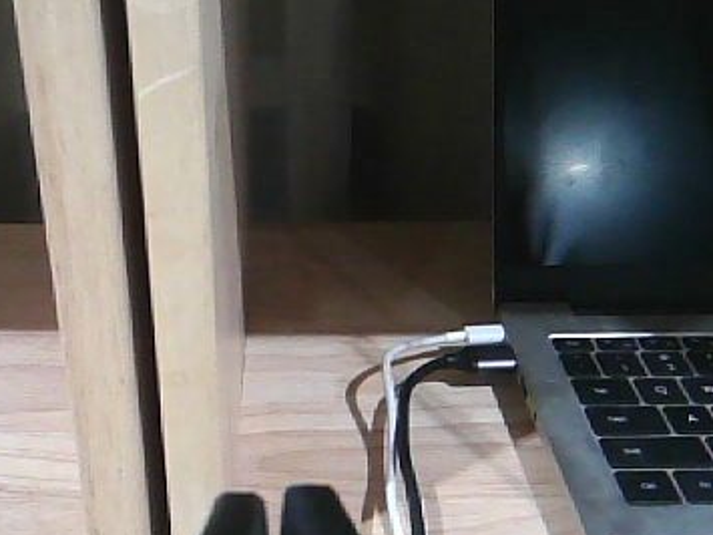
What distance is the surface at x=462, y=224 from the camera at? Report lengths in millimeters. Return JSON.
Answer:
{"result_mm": 577}
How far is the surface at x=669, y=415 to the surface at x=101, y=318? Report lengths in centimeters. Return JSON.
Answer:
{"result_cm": 23.1}
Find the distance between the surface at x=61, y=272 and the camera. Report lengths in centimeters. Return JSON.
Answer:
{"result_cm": 25.2}
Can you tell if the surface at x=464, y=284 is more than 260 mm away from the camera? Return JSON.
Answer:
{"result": true}
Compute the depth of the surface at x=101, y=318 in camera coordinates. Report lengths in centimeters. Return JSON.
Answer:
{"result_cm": 26.0}
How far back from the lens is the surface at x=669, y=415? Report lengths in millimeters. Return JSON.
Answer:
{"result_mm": 389}
